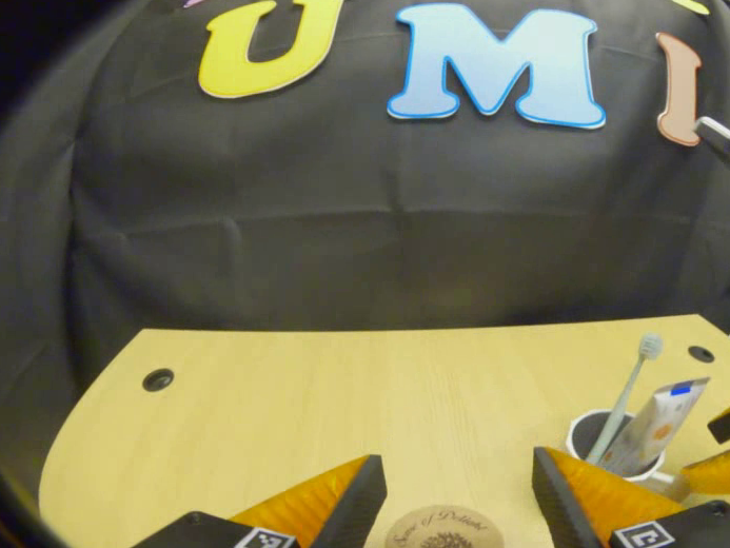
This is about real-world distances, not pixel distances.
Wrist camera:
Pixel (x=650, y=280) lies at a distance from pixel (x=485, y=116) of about 0.560 metres.
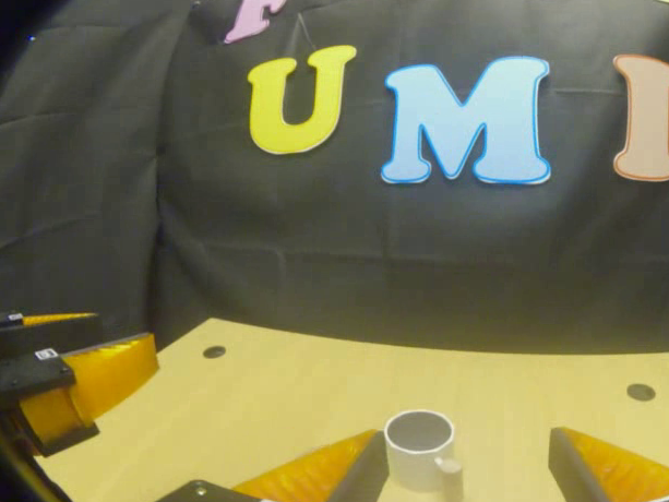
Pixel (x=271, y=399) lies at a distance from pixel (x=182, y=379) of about 0.219 metres.
